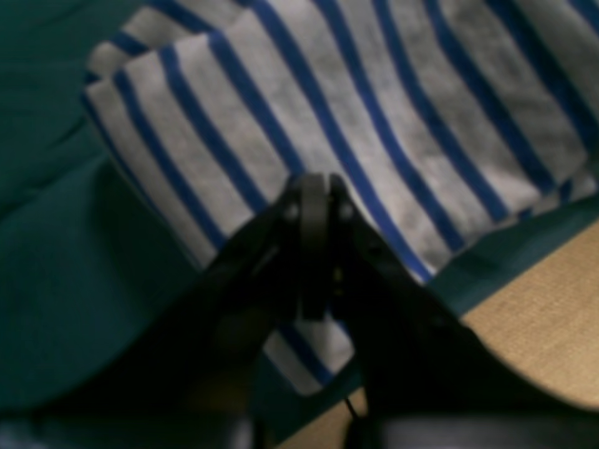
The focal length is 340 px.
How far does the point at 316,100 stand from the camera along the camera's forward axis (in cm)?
14.1

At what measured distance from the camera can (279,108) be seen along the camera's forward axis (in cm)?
13.8

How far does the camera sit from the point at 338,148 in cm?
14.3

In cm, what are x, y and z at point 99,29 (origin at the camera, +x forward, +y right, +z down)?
(16.6, -9.5, -9.3)

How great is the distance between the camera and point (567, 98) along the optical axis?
136 mm

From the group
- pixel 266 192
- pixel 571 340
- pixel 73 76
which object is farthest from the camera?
pixel 571 340

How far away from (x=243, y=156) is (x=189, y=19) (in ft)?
0.230

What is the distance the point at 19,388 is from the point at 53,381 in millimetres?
19

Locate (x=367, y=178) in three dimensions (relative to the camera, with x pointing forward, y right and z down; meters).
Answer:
(0.143, 0.029, -0.020)

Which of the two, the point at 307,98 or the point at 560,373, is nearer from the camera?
the point at 307,98

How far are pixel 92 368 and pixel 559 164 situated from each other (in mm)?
238

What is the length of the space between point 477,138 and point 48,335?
225mm

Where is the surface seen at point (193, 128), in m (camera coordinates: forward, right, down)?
(0.134, -0.041, -0.037)

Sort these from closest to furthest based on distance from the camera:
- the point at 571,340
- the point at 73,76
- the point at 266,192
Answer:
the point at 266,192
the point at 73,76
the point at 571,340

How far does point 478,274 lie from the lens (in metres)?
0.155

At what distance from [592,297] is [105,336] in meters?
1.099

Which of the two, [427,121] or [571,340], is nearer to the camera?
[427,121]

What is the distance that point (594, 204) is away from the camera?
150 mm

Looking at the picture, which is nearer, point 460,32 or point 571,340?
point 460,32

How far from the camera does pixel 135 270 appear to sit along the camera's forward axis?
16.8 cm

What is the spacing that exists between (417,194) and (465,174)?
23 millimetres

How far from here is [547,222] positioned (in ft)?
0.498

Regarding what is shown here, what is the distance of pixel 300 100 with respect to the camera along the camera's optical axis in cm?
14.0
